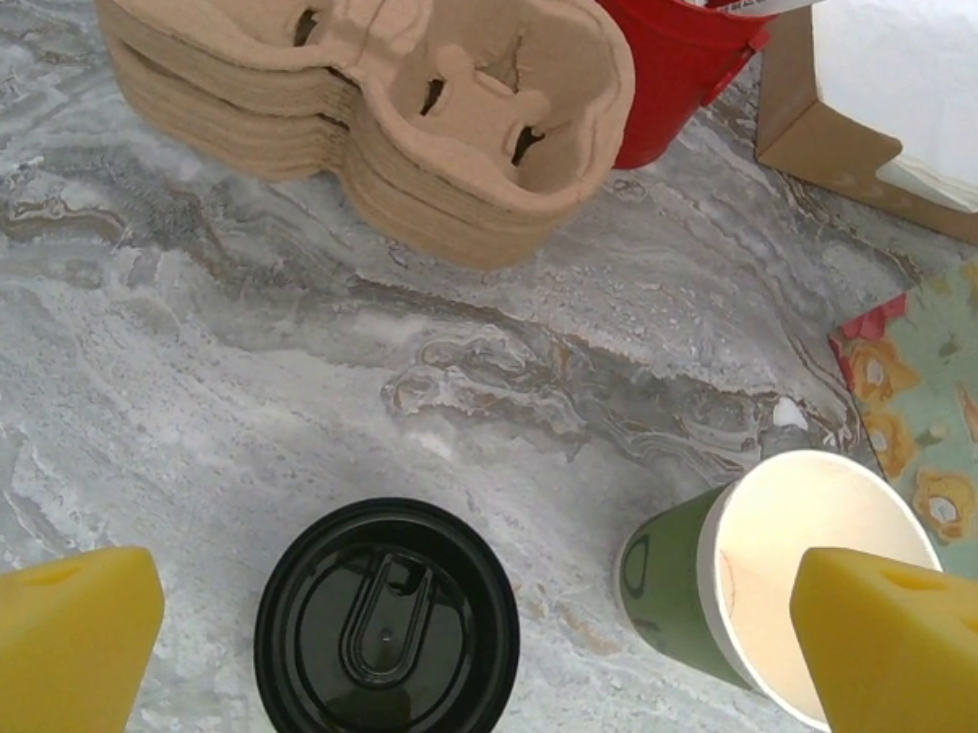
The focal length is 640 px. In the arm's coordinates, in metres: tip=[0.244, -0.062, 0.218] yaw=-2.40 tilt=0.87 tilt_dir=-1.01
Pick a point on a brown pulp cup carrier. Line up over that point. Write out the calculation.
Brown pulp cup carrier: pixel (460, 83)
Going straight down, the gripper lands at: (384, 604)
Gap right in the picture ≈ 0.019 m
Gap up in the picture ≈ 0.218 m
Picture right, in the arm's axes = (cos(yaw), sin(yaw)) = (cos(-2.40), sin(-2.40)) = (-0.737, -0.675)
Picture up, in the arm's axes = (-sin(yaw), cos(yaw)) = (0.675, -0.737)
Move = gap right × picture right + gap up × picture up = 0.019 × (-0.737, -0.675) + 0.218 × (0.675, -0.737) = (0.133, -0.173) m
Goal = tip + move = (0.244, -0.062) + (0.133, -0.173) = (0.377, -0.235) m
Length of the move = √(0.133² + (-0.173)²) = 0.218 m
Lined up already (within 0.02 m)? 0.218 ≥ 0.02, so no
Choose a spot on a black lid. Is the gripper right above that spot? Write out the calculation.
Black lid: pixel (387, 623)
Going straight down, the gripper lands at: (384, 604)
Gap right in the picture ≈ 0.001 m
Gap up in the picture ≈ -0.006 m
Picture right, in the arm's axes = (cos(yaw), sin(yaw)) = (cos(-2.40), sin(-2.40)) = (-0.737, -0.675)
Picture up, in the arm's axes = (-sin(yaw), cos(yaw)) = (0.675, -0.737)
Move = gap right × picture right + gap up × picture up = 0.001 × (-0.737, -0.675) + (-0.006) × (0.675, -0.737) = (-0.005, 0.004) m
Goal = tip + move = (0.244, -0.062) + (-0.005, 0.004) = (0.239, -0.058) m
Length of the move = √((-0.005)² + 0.004²) = 0.006 m
Lined up (within 0.02 m)? 0.006 < 0.02, so yes
